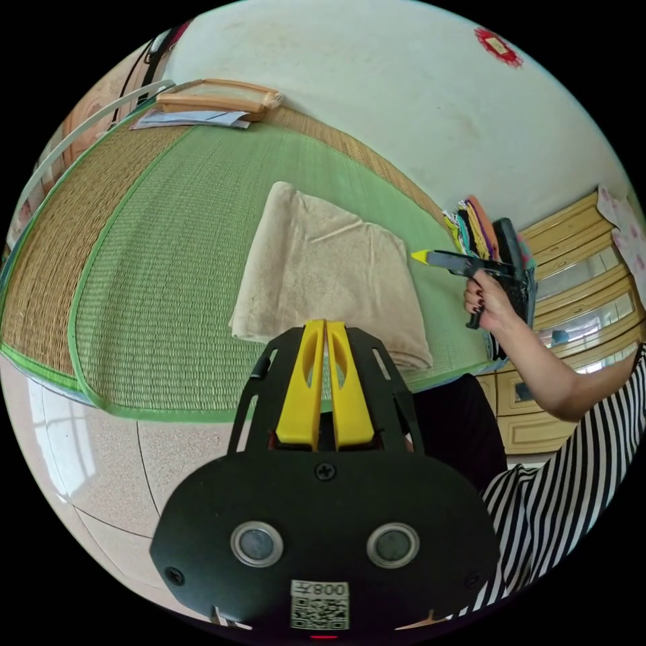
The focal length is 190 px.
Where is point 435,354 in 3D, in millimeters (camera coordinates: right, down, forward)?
(224, 51, 344)

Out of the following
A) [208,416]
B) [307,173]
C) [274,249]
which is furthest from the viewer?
[307,173]

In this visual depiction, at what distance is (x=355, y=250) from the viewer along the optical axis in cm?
28.1

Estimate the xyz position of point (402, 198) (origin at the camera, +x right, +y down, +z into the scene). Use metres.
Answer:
(0.257, -0.439, 0.515)

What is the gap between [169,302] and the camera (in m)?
0.150

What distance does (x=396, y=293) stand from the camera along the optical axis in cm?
30.3

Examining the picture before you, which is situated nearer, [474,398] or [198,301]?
[198,301]

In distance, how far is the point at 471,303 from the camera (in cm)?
26.7

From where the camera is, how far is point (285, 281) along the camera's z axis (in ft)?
0.673

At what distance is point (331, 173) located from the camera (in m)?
0.346

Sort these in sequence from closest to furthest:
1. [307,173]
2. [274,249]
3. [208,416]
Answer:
[208,416]
[274,249]
[307,173]

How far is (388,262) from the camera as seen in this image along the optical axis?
318 millimetres

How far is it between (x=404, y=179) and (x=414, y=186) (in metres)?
0.091

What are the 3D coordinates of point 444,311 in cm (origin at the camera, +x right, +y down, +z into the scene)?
(30.2, -4.5, 42.3)

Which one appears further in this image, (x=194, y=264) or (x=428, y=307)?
(x=428, y=307)

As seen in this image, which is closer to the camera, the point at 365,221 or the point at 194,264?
the point at 194,264

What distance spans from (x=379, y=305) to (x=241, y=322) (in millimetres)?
193

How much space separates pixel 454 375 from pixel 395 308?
0.806 ft

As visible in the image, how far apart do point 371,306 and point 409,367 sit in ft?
0.375

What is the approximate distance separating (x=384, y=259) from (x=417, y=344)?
0.158 m

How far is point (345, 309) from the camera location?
23.7 cm

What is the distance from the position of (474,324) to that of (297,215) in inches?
13.57

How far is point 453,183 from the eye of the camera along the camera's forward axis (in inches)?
25.45
